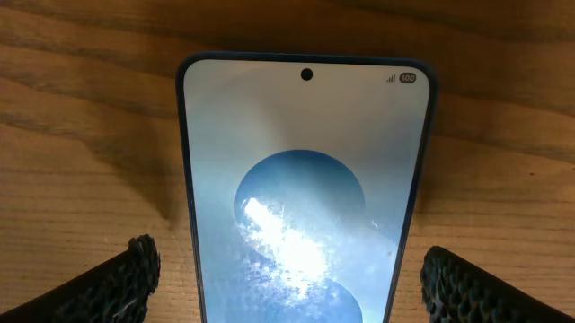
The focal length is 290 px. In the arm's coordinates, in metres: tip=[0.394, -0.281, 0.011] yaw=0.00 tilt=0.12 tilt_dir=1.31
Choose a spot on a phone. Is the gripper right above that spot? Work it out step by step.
Phone: pixel (304, 125)
Spot straight below the gripper: (286, 249)
Gap right in the image ≈ 0.005 m
Gap up in the image ≈ 0.045 m
Image right, in the arm's axes = (cos(yaw), sin(yaw)) = (cos(0.00), sin(0.00)) = (1.000, 0.000)
Image up, in the arm's axes = (-sin(yaw), cos(yaw)) = (0.000, 1.000)
Move = gap right × image right + gap up × image up = 0.005 × (1.000, 0.000) + 0.045 × (0.000, 1.000) = (0.005, 0.045) m
New position = tip + move = (0.394, -0.281) + (0.005, 0.045) = (0.399, -0.236) m
Distance to move = √(0.005² + 0.045²) = 0.045 m
Lined up (within 0.02 m)? 0.045 ≥ 0.02, so no
